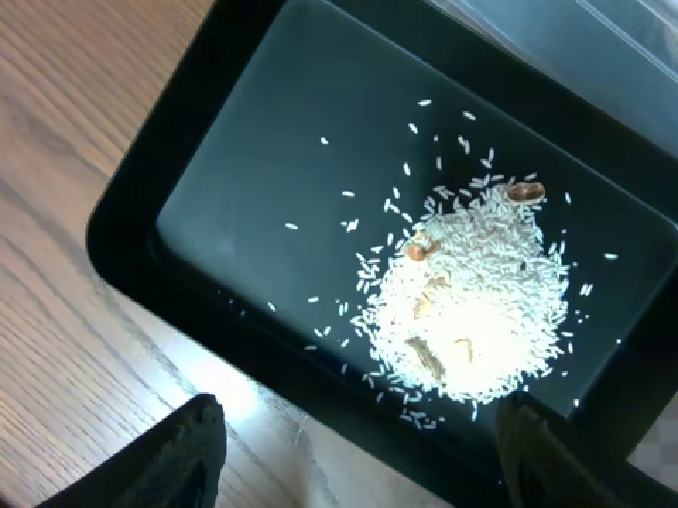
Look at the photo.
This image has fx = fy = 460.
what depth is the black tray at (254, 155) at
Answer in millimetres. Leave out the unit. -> 249
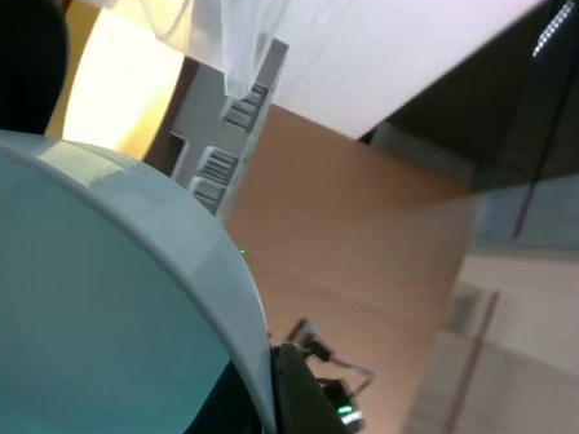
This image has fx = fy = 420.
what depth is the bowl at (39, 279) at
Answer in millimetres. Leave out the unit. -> 133
